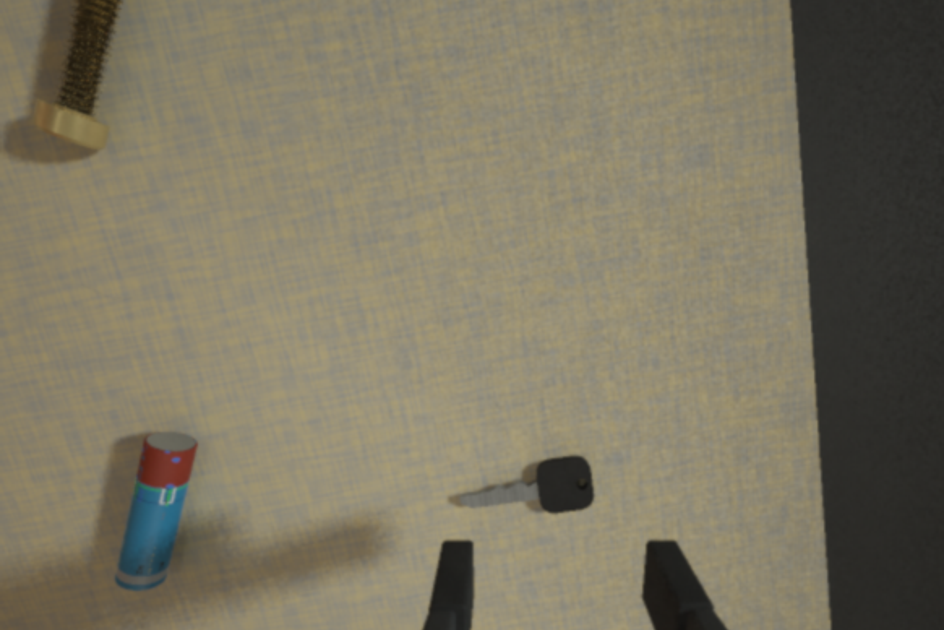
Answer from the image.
Is the bolt to the gripper's left or to its right?
Left
Is the battery to the gripper's left or to its right?
Left
Is the spot at (185, 434) to the gripper's left or to its right?
Left
Is the spot at (806, 15) to the gripper's left or to its right?
Right
